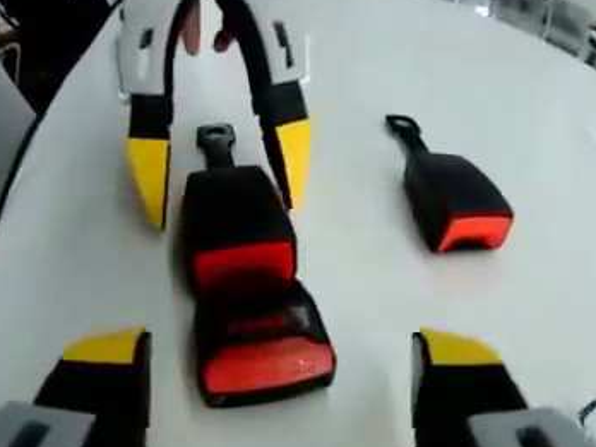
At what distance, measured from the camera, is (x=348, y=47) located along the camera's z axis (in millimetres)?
459

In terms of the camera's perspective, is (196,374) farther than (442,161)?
No

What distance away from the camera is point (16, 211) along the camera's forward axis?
0.602 ft

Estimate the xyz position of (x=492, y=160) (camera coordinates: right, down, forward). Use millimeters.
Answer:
(164, -48, 270)

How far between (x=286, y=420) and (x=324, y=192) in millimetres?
138

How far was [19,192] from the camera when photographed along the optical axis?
0.196m

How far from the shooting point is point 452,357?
9.5cm

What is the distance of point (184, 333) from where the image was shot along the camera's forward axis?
0.147 meters

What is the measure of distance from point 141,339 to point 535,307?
190mm

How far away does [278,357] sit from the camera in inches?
4.56

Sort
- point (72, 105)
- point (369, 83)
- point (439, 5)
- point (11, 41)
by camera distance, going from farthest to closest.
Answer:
1. point (11, 41)
2. point (439, 5)
3. point (369, 83)
4. point (72, 105)

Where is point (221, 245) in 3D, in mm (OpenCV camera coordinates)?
(-31, 9, 146)

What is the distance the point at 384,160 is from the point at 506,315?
140 mm

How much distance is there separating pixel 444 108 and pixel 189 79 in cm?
26.4

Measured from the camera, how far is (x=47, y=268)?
0.158m

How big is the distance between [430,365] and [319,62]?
0.380 metres

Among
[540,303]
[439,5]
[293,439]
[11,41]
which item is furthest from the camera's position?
[11,41]

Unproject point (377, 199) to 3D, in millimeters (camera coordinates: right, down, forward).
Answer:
(50, -14, 222)

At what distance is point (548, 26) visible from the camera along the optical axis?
7.277 feet

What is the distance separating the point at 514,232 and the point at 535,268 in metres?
0.031

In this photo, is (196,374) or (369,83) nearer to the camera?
(196,374)

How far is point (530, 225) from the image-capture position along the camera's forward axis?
0.213 meters
